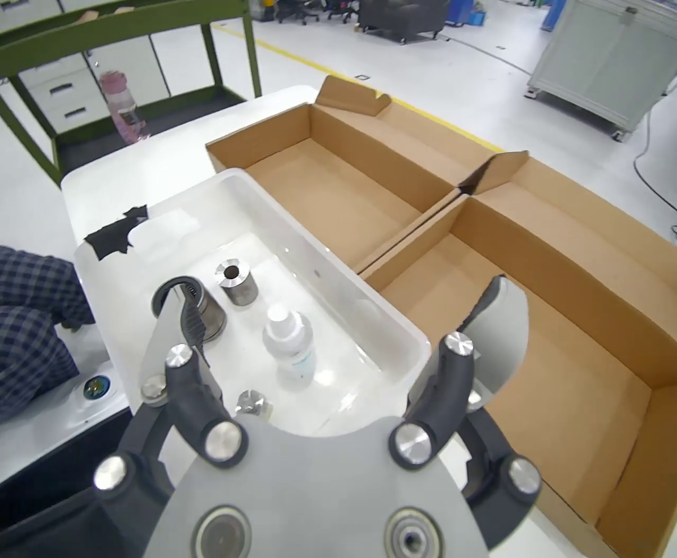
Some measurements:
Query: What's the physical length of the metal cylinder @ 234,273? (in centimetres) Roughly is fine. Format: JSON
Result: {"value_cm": 6}
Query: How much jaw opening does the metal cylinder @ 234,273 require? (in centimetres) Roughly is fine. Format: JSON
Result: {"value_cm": 3}
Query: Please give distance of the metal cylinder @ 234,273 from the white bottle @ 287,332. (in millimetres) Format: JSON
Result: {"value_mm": 141}
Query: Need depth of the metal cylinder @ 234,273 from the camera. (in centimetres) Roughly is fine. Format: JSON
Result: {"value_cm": 29}
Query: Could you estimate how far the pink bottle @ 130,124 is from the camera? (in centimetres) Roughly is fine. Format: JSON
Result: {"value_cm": 80}
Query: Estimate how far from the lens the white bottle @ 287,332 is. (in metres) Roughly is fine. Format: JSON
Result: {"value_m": 0.18}
